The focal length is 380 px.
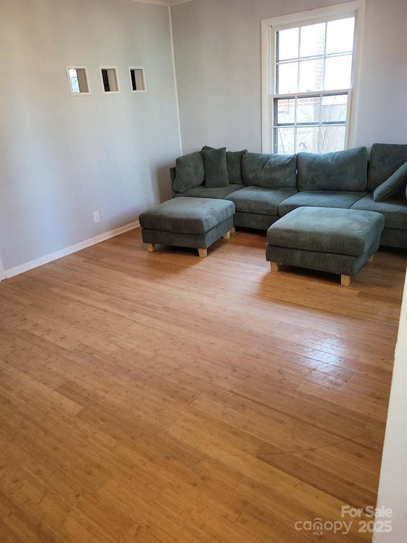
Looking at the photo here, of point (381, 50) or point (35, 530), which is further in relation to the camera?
point (381, 50)

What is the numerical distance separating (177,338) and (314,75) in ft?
11.3

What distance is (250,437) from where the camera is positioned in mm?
1723

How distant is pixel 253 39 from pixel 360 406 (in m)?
4.18

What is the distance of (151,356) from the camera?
2342 millimetres

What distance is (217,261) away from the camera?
3662 mm

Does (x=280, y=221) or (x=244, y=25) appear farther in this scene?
(x=244, y=25)

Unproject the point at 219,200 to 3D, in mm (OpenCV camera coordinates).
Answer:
(172, -750, 4039)

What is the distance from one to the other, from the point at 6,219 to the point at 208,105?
2.93 meters

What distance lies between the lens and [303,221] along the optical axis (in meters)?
3.17

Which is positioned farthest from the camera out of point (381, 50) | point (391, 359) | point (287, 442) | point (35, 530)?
point (381, 50)

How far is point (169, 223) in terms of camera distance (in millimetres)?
3729

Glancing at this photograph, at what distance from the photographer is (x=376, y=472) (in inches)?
59.8

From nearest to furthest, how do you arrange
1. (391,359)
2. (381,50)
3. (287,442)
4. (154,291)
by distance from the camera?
(287,442) → (391,359) → (154,291) → (381,50)

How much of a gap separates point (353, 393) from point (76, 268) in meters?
2.80

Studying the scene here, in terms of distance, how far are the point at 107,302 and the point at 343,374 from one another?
1.84 meters

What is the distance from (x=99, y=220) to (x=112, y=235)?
267mm

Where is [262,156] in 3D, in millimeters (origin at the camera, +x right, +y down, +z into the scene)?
(699, -1360, 4520)

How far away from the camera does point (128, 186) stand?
4.74m

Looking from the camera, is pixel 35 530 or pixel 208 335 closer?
pixel 35 530

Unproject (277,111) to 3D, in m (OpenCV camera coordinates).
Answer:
(0.89, -1.93, 4.59)

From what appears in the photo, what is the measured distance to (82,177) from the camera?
4.16 m

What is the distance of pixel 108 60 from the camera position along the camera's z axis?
418 cm
